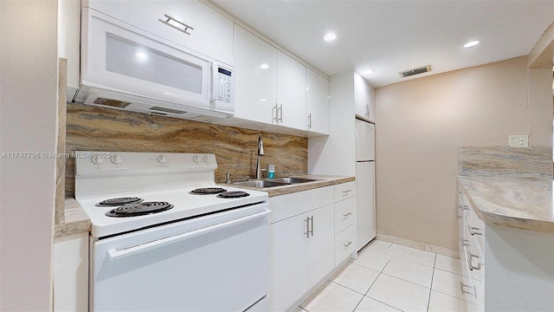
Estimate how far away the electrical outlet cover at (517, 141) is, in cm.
211.5
